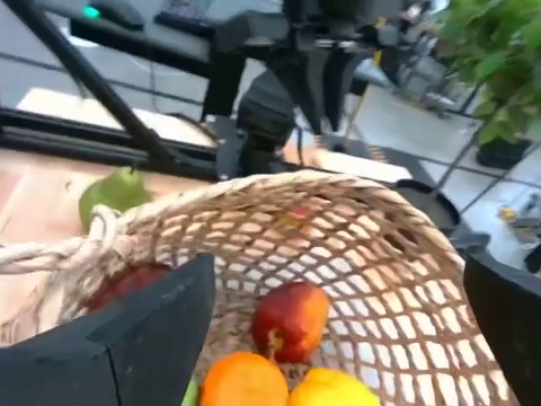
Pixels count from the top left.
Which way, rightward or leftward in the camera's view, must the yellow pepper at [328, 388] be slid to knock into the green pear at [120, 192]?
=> Leftward
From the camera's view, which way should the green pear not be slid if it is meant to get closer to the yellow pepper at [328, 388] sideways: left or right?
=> Left
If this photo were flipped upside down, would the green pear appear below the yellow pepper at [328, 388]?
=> Yes
